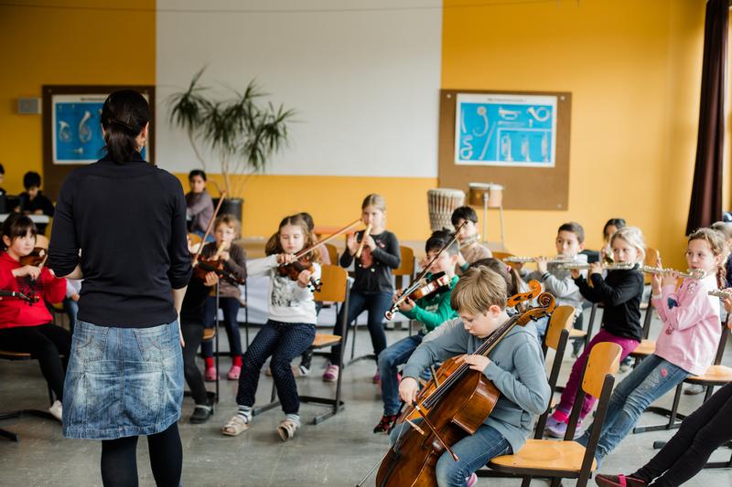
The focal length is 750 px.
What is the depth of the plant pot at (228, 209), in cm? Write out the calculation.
Edges: (212, 201), (244, 201)
Real span ≈ 30.8 cm
Span in the image = 244 - 212 = 32 px
Depth = focal length × real span / span in the image = 750 × 30.8 / 32 = 721.9 cm
